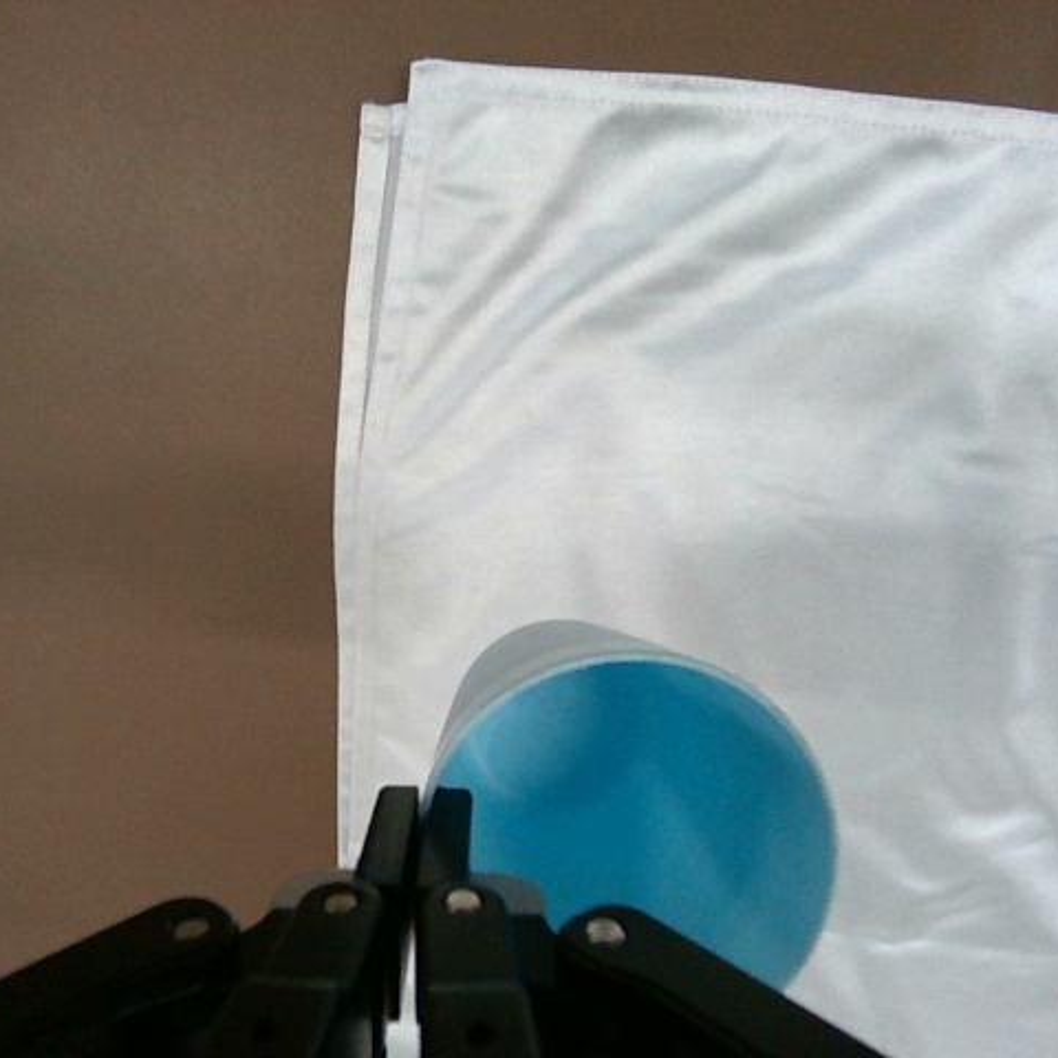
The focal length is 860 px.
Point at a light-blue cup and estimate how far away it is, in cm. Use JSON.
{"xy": [633, 776], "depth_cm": 23.1}
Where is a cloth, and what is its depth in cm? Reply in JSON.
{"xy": [765, 380], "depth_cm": 32.7}
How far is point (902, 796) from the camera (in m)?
0.373
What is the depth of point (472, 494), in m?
0.348
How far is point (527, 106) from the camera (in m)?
0.305
